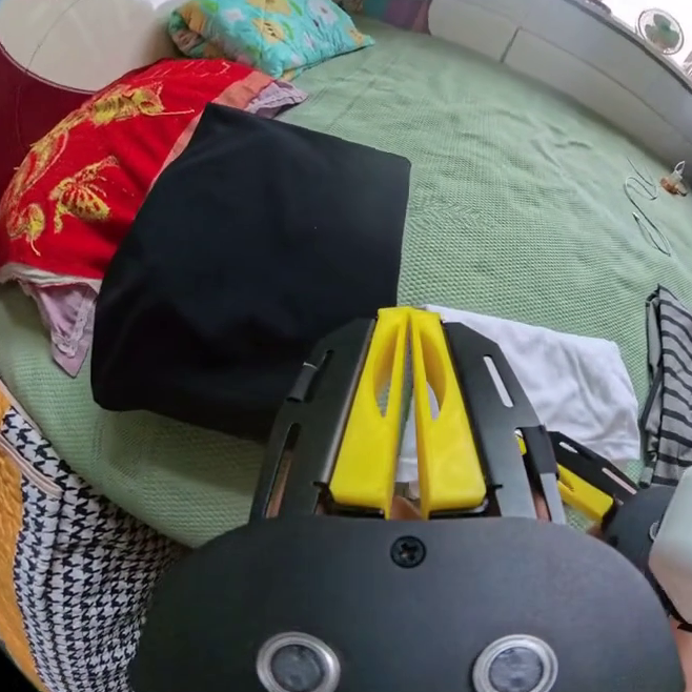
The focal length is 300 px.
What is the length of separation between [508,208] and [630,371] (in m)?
0.40

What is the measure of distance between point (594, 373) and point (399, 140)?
23.56 inches

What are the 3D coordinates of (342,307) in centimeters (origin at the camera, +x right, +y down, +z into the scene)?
(-0.4, -3.8, 29.7)

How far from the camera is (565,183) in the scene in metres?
0.54

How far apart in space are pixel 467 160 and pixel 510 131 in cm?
28.8

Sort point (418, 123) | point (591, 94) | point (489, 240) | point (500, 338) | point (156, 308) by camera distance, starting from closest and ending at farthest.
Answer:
point (156, 308)
point (500, 338)
point (489, 240)
point (418, 123)
point (591, 94)

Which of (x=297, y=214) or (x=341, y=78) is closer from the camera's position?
(x=297, y=214)

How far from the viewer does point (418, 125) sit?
56.8 centimetres

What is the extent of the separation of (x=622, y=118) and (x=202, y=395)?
201.7 cm

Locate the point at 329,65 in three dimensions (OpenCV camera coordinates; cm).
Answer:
(-10.7, -86.5, 67.9)

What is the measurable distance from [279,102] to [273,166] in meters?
0.36

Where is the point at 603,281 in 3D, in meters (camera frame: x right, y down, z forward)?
(0.503, -0.125, 0.427)

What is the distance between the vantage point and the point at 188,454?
1.081 ft

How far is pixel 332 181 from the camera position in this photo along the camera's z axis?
36.2 cm

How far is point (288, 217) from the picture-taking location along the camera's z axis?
326mm

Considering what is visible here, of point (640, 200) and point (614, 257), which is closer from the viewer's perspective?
point (614, 257)

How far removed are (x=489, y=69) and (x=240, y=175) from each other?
131.5cm

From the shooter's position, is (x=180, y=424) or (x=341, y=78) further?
(x=341, y=78)

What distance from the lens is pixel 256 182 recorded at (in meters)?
0.32

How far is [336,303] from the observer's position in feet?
0.98

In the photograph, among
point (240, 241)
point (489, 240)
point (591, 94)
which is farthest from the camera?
point (591, 94)

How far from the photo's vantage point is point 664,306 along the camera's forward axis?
0.37 meters

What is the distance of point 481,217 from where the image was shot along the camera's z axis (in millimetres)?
458
